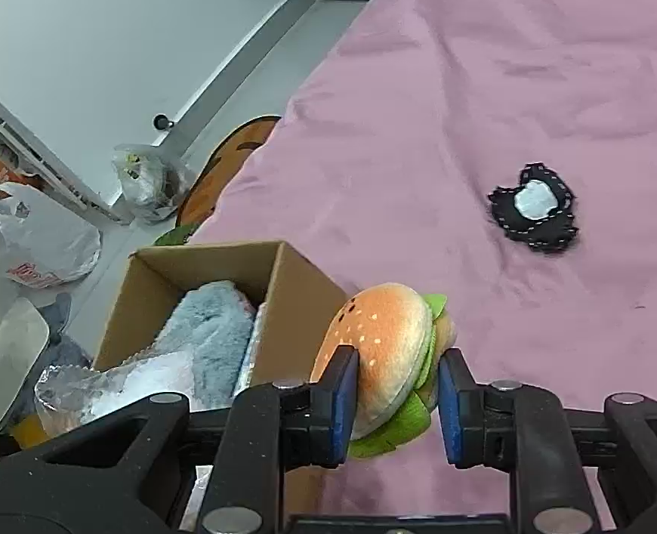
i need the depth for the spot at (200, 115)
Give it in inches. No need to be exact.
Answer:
~60in
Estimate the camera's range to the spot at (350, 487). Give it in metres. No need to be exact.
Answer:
~0.35m
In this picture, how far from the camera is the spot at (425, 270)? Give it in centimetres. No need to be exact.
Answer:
~40cm
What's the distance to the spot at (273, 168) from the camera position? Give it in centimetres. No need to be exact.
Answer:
~54cm
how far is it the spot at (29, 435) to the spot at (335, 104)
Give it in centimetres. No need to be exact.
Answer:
~117cm
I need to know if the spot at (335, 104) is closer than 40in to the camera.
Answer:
yes
